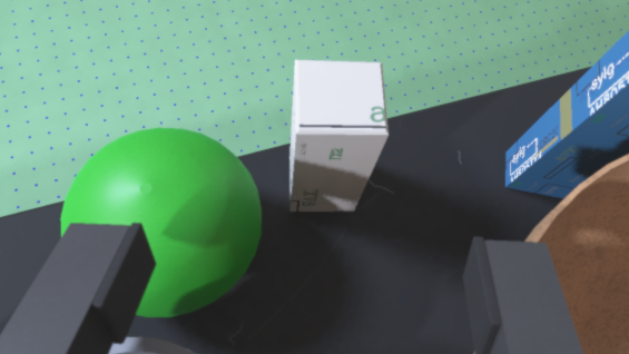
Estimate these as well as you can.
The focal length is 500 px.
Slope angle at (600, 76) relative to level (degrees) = 90
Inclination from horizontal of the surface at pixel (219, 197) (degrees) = 37
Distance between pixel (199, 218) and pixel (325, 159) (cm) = 3.8
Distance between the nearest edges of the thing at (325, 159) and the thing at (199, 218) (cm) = 1.1
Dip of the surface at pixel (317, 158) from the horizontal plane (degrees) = 90
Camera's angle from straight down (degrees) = 22
